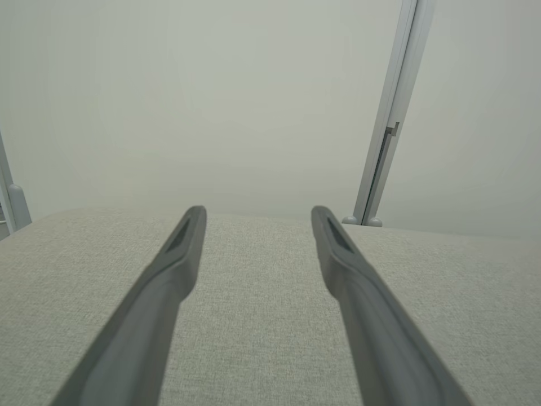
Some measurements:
Is the distance from the camera to the point at [306, 44] smaller than the distance from the camera to the point at [160, 185]? (Y/N)
Answer: Y
Which one is closer to the lens, the point at [270, 191] or the point at [186, 90], in this image?
Answer: The point at [186, 90]
Which is farther away in this picture, the point at [351, 299] or the point at [381, 23]?
Answer: The point at [381, 23]
the depth at the point at [138, 152], in centimeters?
Answer: 72.9 centimeters
